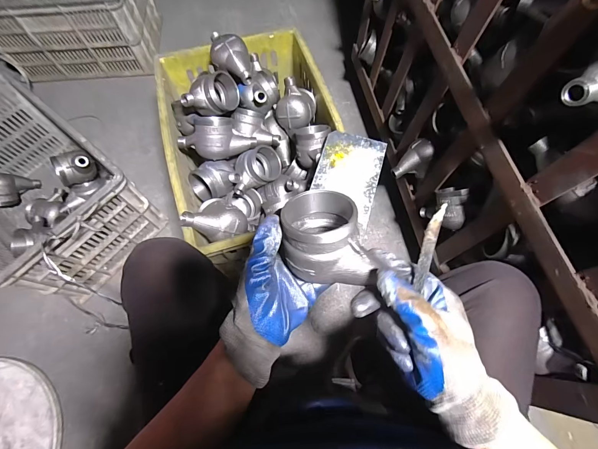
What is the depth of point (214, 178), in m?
0.644
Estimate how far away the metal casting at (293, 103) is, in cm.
71.4
